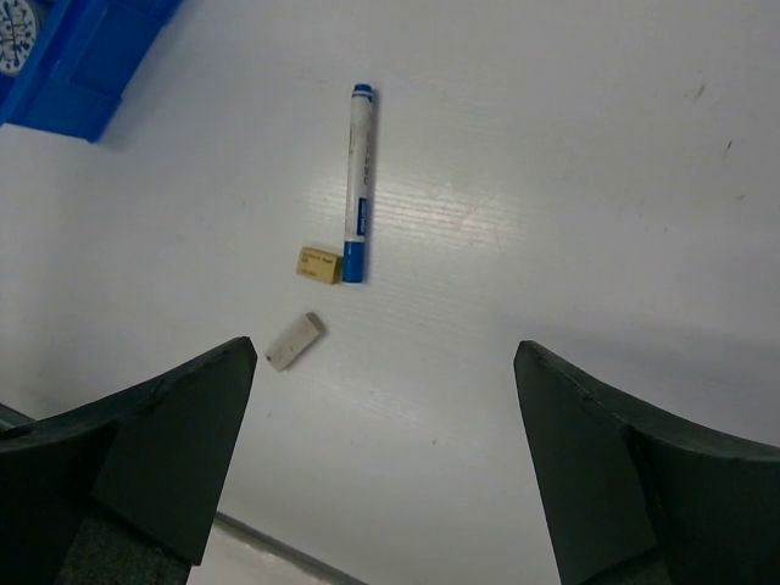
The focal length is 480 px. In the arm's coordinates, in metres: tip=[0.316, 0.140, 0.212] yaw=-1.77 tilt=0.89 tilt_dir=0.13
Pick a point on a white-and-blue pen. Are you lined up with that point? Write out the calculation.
White-and-blue pen: pixel (354, 268)
Spot straight below the gripper: (499, 305)
Error right in the image: about -0.105 m
Error up in the image: about 0.025 m
Image right, in the arm's axes = (cos(yaw), sin(yaw)) = (cos(-1.77), sin(-1.77)) = (-0.198, -0.980)
Image up, in the arm's axes = (-sin(yaw), cos(yaw)) = (0.980, -0.198)
Move = error right * image right + error up * image up = -0.105 * (-0.198, -0.980) + 0.025 * (0.980, -0.198) = (0.045, 0.098) m
Target = tip + move = (0.316, 0.140) + (0.045, 0.098) = (0.361, 0.238) m
Distance to move = sqrt(0.045^2 + 0.098^2) = 0.108 m
Lined up (within 0.02 m)? 0.108 >= 0.02, so no
